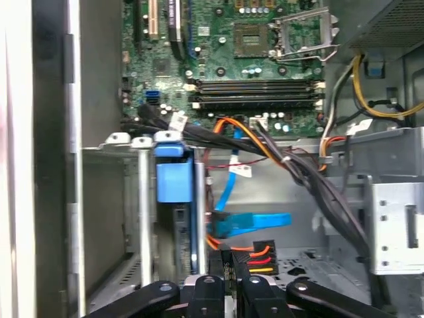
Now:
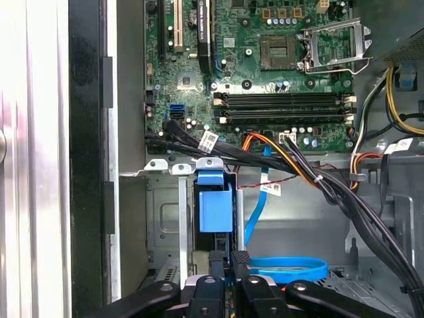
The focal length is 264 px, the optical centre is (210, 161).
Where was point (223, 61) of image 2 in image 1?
[197, 48]
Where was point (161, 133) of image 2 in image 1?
[137, 118]
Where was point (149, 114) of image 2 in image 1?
[125, 101]
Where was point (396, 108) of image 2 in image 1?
[363, 94]
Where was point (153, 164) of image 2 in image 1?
[115, 137]
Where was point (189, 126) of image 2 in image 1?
[163, 111]
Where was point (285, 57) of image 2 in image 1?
[257, 45]
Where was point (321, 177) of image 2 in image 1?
[288, 158]
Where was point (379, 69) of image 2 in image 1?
[348, 57]
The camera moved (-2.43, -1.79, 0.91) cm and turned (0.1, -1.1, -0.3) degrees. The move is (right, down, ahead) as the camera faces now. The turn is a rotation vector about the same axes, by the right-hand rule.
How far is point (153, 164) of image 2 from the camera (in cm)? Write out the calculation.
Match in image 1: (115, 137)
Lens distortion: small
With the camera's turn undone = (115, 137) rotated by (-0.1, 1.1, 0.3) degrees = (121, 137)
Disparity in x = 121 − 153 = -32 px
Pixels from centre = 121 − 210 = -89 px
Depth = (focal length × move right − pixels from centre × move ahead) / disparity = (264 × (-2.43) − (-89) × 0.91) / (-32) = (-641.52 − (-80.99)) / (-32) = -560.53 / (-32) = 17.5 cm
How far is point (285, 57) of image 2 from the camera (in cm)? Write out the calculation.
Match in image 1: (257, 45)
Lens distortion: small
With the camera's turn undone = (257, 45) rotated by (-0.1, 1.1, 0.3) degrees = (263, 45)
Disparity in x = 263 − 285 = -22 px
Pixels from centre = 263 − 210 = 53 px
Depth = (focal length × move right − pixels from centre × move ahead) / disparity = (264 × (-2.43) − 53 × 0.91) / (-22) = (-641.52 − 48.23) / (-22) = -689.75 / (-22) = 31.4 cm
